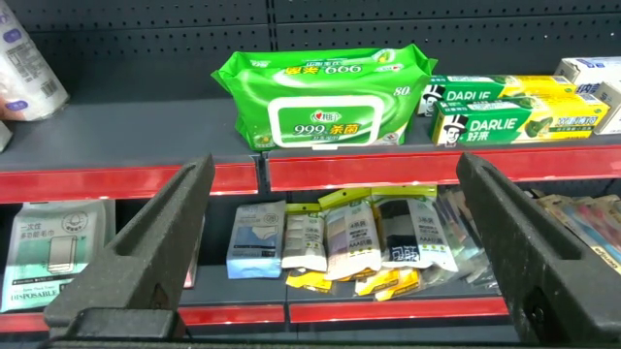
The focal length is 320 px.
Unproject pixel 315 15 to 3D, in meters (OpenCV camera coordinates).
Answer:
(0.013, -0.267, 0.537)

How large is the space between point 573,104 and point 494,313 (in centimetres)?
55.3

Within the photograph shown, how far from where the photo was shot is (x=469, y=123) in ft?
1.186

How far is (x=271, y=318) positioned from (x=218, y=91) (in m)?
0.495

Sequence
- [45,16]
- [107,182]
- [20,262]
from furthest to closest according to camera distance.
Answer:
[20,262] > [45,16] > [107,182]

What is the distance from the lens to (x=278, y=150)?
36.2 cm

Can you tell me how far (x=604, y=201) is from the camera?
0.848 meters

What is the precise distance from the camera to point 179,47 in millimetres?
569

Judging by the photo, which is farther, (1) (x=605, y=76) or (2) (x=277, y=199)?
(2) (x=277, y=199)

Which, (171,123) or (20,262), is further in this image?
(20,262)

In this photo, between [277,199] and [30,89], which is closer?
[30,89]

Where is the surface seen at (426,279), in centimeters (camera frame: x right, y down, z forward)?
(24.3, 21.9, 65.6)

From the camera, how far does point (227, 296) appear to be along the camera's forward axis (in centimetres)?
69.1

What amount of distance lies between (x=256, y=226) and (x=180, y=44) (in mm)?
413

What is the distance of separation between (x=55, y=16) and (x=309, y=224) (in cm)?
61.8

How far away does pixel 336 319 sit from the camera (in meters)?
0.707

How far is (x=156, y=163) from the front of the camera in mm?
377

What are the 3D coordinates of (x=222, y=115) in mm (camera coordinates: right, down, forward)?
(-119, -80, 444)

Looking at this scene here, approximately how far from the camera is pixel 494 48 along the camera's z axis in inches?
23.12

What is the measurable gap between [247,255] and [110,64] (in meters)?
0.456

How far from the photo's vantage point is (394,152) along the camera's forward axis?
380 millimetres

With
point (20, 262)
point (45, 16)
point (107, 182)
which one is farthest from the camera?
point (20, 262)

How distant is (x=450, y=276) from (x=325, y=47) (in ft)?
1.699
